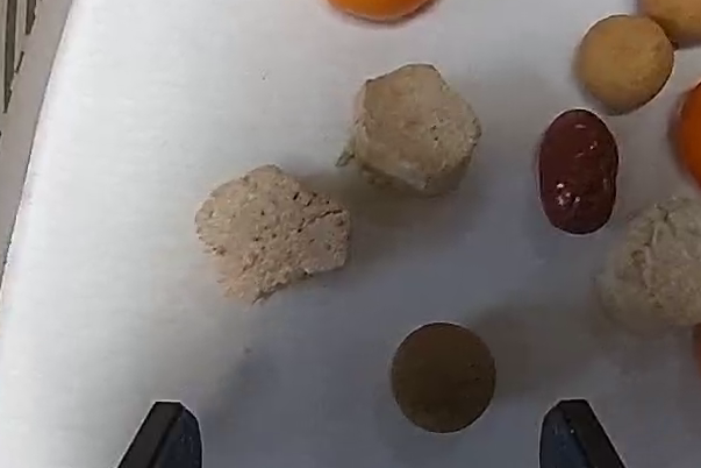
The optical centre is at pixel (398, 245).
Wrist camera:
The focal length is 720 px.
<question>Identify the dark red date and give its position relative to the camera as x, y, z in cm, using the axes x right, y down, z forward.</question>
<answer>(4.6, -1.3, 15.5)</answer>
